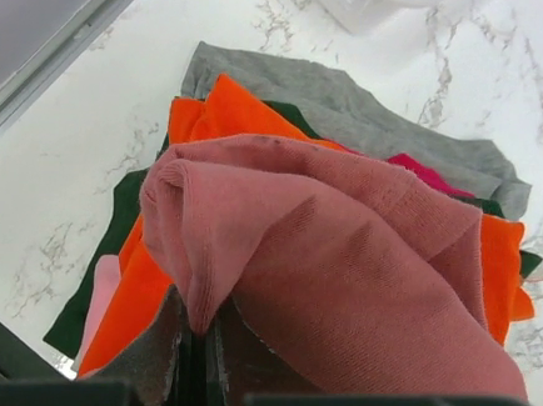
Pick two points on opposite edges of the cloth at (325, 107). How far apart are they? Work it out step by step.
Physical size: about 28.8 cm
Edge pixels: (193, 57), (522, 181)
Size in the image = sqrt((522 - 193)^2 + (181 - 57)^2) = 352 px
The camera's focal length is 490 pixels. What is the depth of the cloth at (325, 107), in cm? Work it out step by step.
Depth = focal length * physical size / size in the image = 490 * 28.8 / 352 = 40.1 cm
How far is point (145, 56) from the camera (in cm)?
41.0
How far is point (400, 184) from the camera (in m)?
0.131
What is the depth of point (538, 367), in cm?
38.5
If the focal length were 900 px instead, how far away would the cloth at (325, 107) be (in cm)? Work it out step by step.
Depth = focal length * physical size / size in the image = 900 * 28.8 / 352 = 73.6 cm
